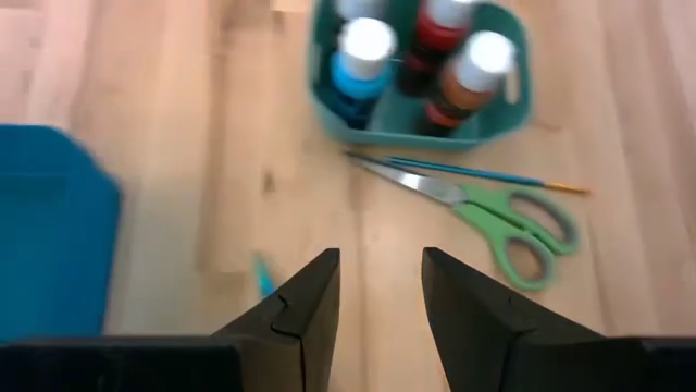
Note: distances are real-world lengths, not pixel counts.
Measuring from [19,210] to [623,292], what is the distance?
1.489ft

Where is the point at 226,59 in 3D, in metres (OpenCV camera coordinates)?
(-0.102, -0.115, 0.288)

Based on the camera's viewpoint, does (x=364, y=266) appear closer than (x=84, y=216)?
No

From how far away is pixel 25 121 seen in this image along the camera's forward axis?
10.20 inches

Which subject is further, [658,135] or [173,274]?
[658,135]

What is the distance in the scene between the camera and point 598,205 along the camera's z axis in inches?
11.54

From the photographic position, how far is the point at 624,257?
11.21 inches

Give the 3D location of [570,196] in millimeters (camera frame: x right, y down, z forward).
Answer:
(183, -2, 292)

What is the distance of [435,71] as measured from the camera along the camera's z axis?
0.835ft

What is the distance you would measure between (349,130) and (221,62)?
133 millimetres

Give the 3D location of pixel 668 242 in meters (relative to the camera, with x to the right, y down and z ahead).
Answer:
(0.266, 0.036, 0.292)

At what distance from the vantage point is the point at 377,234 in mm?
268

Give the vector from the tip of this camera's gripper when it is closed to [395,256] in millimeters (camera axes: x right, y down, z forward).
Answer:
(23, 24, 156)

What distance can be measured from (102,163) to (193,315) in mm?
131

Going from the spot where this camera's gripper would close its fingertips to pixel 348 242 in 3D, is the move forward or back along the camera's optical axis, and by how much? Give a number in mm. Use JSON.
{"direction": "forward", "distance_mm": 155}

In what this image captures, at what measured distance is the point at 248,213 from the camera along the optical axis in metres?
0.261

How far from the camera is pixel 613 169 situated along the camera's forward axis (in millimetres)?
303

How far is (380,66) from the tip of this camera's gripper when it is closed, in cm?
12.7

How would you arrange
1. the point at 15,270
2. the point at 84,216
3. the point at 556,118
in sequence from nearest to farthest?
the point at 84,216 < the point at 15,270 < the point at 556,118

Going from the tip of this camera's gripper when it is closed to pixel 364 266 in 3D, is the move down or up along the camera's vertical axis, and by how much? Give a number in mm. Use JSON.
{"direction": "down", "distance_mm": 30}

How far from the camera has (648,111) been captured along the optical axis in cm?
32.1

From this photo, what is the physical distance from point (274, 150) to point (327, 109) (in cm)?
6.8

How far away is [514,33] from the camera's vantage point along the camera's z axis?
25.8 centimetres

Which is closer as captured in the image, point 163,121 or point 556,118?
point 163,121

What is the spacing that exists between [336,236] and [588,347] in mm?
225

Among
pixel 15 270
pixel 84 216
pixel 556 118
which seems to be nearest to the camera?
pixel 84 216

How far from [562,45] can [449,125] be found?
0.577 feet
